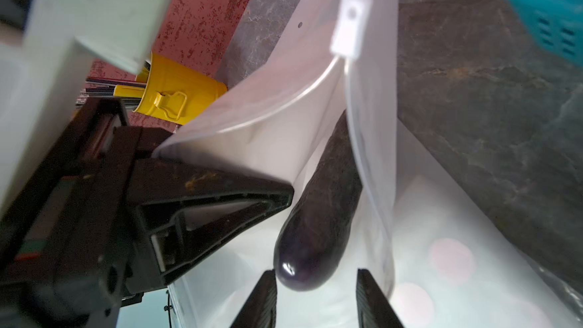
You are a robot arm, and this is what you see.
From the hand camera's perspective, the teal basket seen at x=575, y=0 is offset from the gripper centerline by 9.5 cm up.
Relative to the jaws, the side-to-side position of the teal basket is 6.5 cm to the right.
